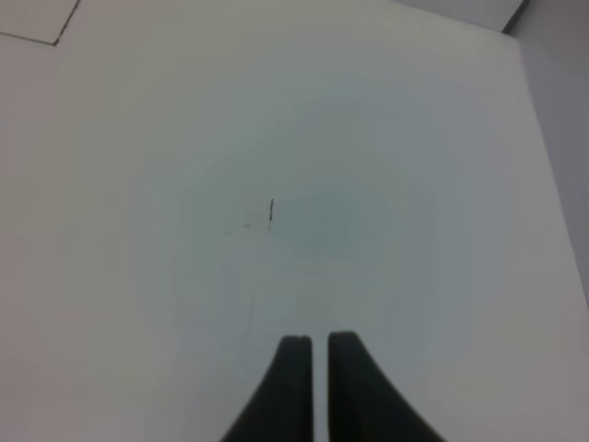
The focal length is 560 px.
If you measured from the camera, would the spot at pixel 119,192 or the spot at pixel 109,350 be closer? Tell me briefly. The spot at pixel 109,350 is the nearer one.
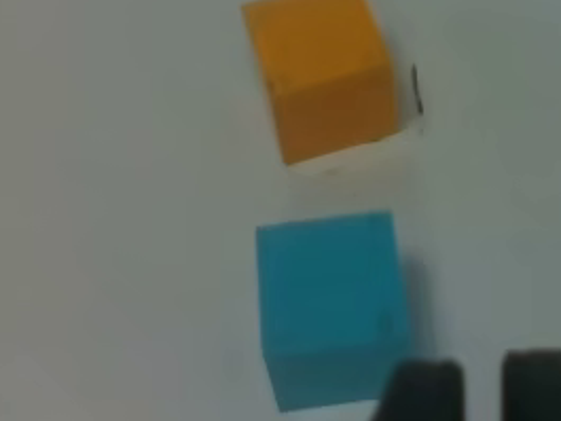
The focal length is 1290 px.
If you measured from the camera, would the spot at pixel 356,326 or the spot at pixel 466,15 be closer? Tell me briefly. The spot at pixel 356,326 is the nearer one.
